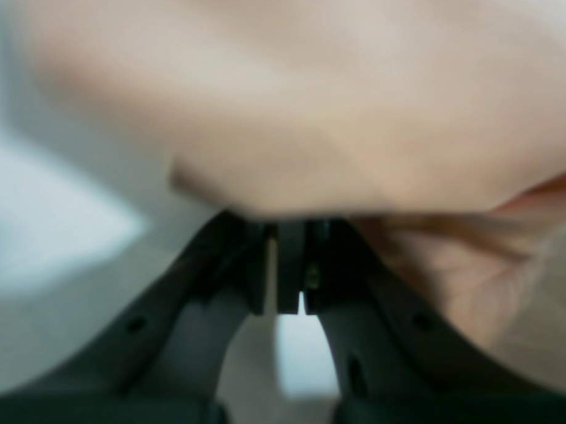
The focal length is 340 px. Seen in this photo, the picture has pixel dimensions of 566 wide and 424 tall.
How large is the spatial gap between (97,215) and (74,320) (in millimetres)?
31

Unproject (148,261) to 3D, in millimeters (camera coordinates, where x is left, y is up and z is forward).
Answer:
(42, -15, 104)

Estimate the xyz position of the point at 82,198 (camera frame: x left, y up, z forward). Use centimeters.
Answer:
(6.1, 0.4, 10.2)

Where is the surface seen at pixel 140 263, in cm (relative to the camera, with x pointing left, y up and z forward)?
(4.4, -1.6, 10.4)

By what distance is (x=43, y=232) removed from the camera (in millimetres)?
97

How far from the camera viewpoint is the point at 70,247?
0.324 feet

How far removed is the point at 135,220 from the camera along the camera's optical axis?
0.105 m

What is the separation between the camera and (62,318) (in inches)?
3.76

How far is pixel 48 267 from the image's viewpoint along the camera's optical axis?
96mm

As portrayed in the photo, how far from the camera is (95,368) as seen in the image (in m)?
0.053

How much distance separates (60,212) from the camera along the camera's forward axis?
9.9 centimetres

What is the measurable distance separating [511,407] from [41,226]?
11.5 cm

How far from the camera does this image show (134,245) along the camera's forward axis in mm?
104

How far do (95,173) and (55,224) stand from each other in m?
0.019

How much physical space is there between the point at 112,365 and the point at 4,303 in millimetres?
62

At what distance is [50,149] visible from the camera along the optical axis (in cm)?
10.1
